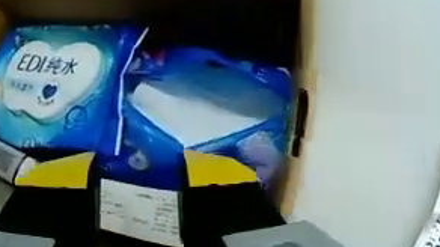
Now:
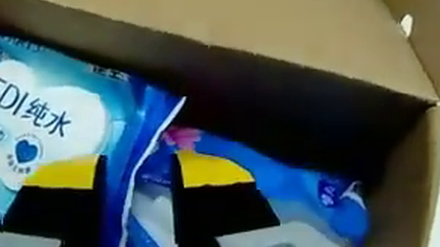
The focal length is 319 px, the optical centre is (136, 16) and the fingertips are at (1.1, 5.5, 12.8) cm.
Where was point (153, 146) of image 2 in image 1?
[133, 57]
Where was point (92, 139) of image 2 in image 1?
[93, 68]
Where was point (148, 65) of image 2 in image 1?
[124, 13]
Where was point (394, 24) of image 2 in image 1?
out of view
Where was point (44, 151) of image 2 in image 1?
[61, 86]
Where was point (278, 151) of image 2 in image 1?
[222, 48]
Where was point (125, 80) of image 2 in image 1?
[110, 28]
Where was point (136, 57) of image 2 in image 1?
[115, 11]
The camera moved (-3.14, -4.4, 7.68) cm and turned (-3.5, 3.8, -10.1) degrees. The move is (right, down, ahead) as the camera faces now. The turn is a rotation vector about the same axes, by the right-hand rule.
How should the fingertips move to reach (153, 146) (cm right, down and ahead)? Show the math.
Match in image 1: (133, 57)
Lens distortion: too large to triangulate
Depth ≈ 13.6 cm
Right of the camera ≈ 0.8 cm
Down from the camera ≈ 5.9 cm
From the fingertips = (right, down, depth) - fingertips = (0.8, 5.9, 13.6) - (1.1, 5.5, 12.8) = (-0.3, 0.4, 0.8) cm
Between the fingers? maybe
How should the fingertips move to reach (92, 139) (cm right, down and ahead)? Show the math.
Match in image 1: (93, 68)
Lens distortion: small
Without the rotation = (93, 68) rotated by (3.5, -3.8, 10.1) degrees = (65, 39)
Parallax in y = 39 - 139 = -100 px
Pixels from centre = 39 - 16 = 23 px
Depth = (focal length * move down - pixels from centre * move ahead) / parallax = (319 * (-4.4) - 23 * 7.68) / (-100) = (-1403.6 - 176.64) / (-100) = -1580.24 / (-100) = 15.8 cm
Right of the camera ≈ -2.3 cm
Down from the camera ≈ 6.5 cm
From the fingertips = (right, down, depth) - fingertips = (-2.3, 6.5, 15.8) - (1.1, 5.5, 12.8) = (-3.4, 1.0, 3.0) cm
Between the fingers? no
